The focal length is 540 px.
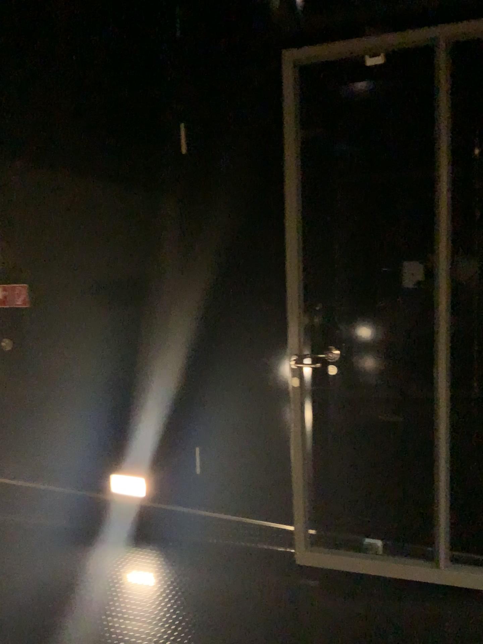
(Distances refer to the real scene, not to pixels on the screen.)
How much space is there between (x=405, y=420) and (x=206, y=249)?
1390 mm

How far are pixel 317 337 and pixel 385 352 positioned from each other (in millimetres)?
348

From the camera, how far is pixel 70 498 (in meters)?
3.62

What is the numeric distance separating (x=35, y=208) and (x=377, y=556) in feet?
9.35

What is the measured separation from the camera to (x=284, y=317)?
2.84m

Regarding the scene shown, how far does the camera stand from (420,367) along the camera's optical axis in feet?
8.20

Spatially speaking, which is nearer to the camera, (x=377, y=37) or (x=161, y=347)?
(x=377, y=37)

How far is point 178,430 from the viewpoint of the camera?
10.6 ft

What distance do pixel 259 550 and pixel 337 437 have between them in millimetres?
764

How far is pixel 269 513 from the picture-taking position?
3000 millimetres

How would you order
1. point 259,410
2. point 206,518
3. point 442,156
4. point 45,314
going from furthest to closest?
1. point 45,314
2. point 206,518
3. point 259,410
4. point 442,156

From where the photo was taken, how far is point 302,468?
290 cm

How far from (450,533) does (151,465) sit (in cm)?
172

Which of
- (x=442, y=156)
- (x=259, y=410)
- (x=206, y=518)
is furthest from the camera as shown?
(x=206, y=518)

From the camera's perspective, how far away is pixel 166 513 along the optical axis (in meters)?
3.30

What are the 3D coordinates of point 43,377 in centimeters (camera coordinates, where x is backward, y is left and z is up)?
(-357, 132, -42)

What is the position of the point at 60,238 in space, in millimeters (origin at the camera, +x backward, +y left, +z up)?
(-3416, 1146, 483)

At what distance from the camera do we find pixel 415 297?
2502 mm

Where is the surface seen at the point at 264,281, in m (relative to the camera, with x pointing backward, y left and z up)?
(-2.88, -0.13, 0.18)

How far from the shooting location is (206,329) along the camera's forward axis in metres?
3.07

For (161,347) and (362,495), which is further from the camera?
(161,347)

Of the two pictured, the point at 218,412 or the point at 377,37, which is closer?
the point at 377,37

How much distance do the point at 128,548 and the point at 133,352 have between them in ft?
3.80
